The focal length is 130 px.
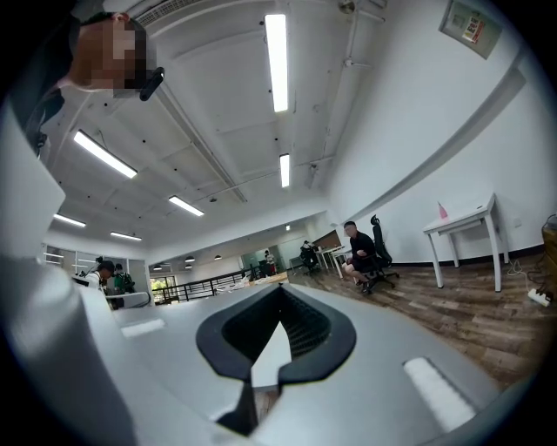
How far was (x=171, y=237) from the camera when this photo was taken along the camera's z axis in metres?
4.35

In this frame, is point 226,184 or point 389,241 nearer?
point 389,241

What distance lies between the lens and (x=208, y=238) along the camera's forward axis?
14.235ft

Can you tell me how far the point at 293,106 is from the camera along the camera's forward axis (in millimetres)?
1939

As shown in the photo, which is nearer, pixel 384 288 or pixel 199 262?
pixel 384 288

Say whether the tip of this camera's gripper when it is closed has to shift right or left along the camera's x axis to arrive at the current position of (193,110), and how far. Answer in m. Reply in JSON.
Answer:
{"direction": "left", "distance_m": 1.417}

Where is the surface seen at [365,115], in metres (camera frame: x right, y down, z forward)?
(1.452, -1.775, 1.672)

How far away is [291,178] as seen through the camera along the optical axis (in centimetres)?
412.0

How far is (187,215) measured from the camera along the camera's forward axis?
4.51 metres

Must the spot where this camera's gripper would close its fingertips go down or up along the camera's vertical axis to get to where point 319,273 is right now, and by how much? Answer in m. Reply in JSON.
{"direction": "down", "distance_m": 2.098}

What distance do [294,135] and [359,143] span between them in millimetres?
1358

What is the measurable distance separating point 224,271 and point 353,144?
5.84 m

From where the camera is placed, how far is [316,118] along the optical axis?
2231mm

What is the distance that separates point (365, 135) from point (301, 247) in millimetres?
4592

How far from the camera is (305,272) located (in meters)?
5.69

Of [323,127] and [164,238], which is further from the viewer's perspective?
[164,238]

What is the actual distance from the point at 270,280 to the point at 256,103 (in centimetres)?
304.5

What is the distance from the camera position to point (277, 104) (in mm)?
1397

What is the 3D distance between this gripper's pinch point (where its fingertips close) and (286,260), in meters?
6.06

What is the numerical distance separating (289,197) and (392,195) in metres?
3.25

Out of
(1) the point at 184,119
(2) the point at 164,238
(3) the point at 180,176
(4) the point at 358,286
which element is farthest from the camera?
(2) the point at 164,238

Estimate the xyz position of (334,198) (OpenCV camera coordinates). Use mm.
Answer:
(1694, -650, 3992)

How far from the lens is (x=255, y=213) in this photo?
4571 millimetres

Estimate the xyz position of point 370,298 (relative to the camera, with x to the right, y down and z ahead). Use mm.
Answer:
(1357, 1222, 1597)

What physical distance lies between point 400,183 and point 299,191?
335.6 cm

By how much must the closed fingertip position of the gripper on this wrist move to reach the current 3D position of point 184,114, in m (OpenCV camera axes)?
(-1.479, -1.639, 1.294)

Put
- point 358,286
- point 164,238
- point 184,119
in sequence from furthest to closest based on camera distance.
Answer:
point 164,238
point 358,286
point 184,119
